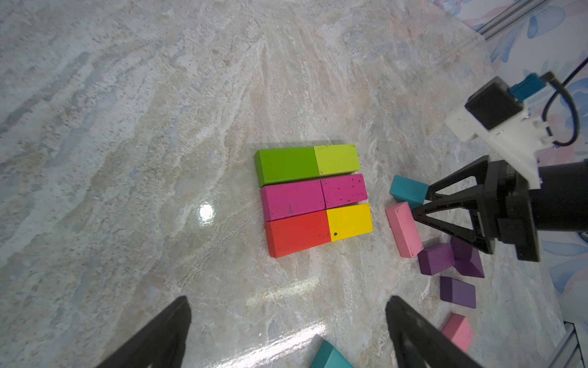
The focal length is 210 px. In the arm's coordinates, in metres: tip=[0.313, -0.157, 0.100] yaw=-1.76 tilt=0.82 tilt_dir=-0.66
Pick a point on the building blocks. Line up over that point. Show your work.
Building blocks: at (313, 198)
Going straight down, the gripper lands at: (243, 276)
Offset right in the picture ~ 0.061 m
Offset up in the picture ~ 0.065 m
Picture right, in the arm's axes = (cos(yaw), sin(yaw)) = (cos(-1.76), sin(-1.76)) = (-0.188, -0.982)
Picture up, in the arm's axes = (-sin(yaw), cos(yaw)) = (0.982, -0.188)
Move = offset right * picture right + offset up * picture up = 0.061 * (-0.188, -0.982) + 0.065 * (0.982, -0.188) = (0.052, -0.072) m
Goal = tip + move = (0.313, -0.157) + (0.052, -0.072) = (0.365, -0.229) m
Distance to move = sqrt(0.052**2 + (-0.072)**2) = 0.089 m
Lined up to begin with (within 0.02 m)? 0.089 >= 0.02, so no
